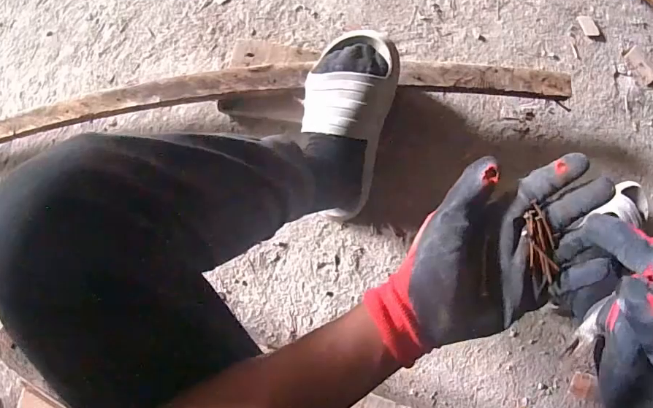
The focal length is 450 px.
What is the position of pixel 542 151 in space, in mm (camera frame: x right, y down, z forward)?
(367, -100, 712)

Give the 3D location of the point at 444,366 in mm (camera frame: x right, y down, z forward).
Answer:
(188, 263, 676)

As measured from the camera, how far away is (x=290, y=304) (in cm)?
69.6

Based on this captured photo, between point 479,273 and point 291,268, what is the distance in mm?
436

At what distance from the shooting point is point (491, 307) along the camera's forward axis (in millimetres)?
302

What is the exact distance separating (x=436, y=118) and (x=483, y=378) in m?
0.440

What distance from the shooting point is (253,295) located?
0.697 meters

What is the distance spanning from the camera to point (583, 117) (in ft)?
2.320

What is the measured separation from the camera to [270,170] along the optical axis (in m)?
0.462

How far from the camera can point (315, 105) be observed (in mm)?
613

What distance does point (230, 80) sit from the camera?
25.54 inches

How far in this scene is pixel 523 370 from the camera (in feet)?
2.191

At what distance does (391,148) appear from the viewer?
2.314ft

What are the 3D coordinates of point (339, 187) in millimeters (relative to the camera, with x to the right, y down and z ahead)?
(18, -22, 607)
